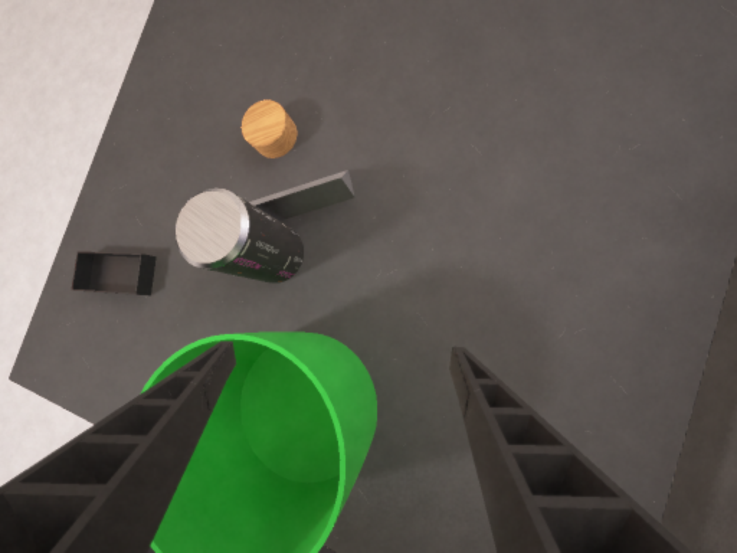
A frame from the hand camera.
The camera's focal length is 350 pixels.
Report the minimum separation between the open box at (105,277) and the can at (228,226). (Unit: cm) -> 13 cm
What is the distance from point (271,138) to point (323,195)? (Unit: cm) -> 9 cm
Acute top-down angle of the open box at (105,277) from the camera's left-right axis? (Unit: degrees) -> 4 deg
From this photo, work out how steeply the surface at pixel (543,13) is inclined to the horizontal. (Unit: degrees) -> 0 deg
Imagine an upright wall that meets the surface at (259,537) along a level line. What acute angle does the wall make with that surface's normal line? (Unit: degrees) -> 89 deg
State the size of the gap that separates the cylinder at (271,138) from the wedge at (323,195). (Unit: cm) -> 4 cm
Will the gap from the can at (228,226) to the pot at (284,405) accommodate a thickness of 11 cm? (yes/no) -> no
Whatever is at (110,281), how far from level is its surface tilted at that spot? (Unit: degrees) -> 0 deg
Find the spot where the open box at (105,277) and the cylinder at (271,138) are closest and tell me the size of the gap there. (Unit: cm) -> 18 cm
